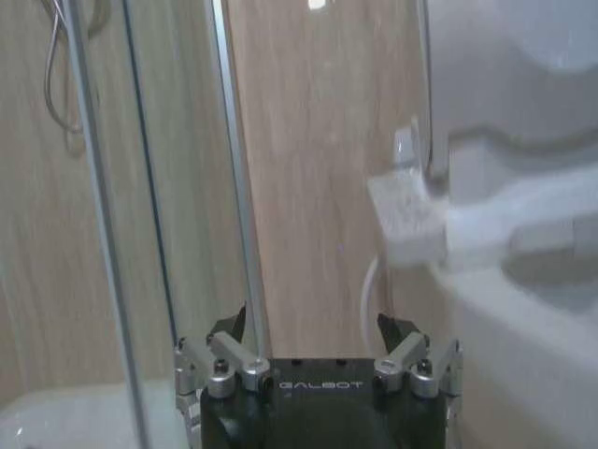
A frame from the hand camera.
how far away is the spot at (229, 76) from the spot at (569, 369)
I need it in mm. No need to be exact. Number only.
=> 768
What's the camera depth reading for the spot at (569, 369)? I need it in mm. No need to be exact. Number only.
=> 214
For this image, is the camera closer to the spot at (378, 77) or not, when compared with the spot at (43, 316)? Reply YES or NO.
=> YES
